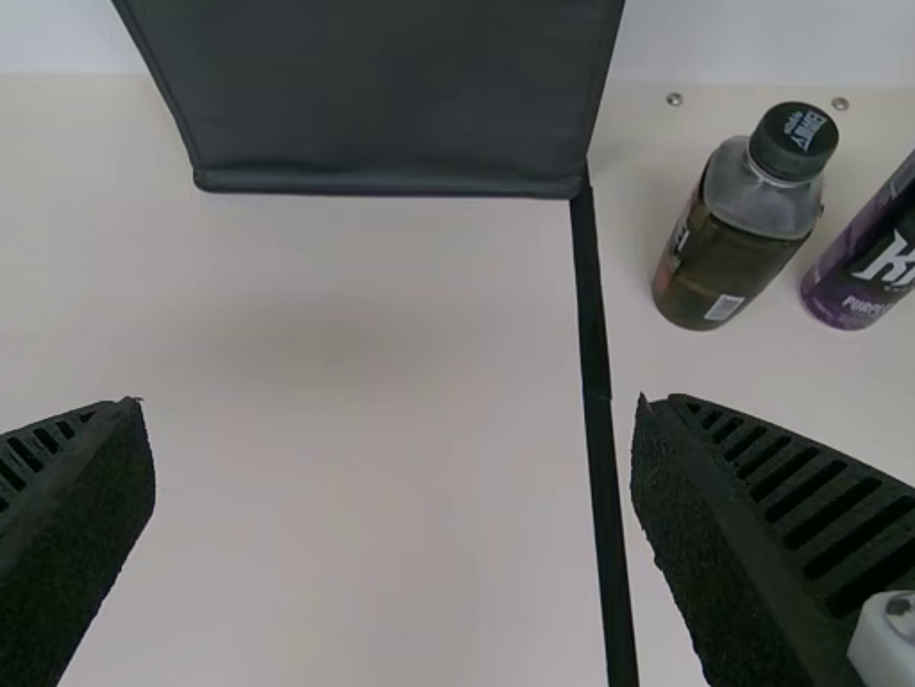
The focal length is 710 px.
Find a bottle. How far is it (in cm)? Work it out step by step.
Position in the image: (753, 210)
Endpoints: (696, 190), (801, 243)
Span in the image = √((801 − 696)² + (243 − 190)²) = 118 px
Real span ≈ 6.5 cm
Depth = focal length × real span ÷ span in the image = 710 × 6.5 ÷ 118 = 39.1 cm
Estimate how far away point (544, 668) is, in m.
0.40
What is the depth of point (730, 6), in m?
0.53
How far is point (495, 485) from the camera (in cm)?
44.7
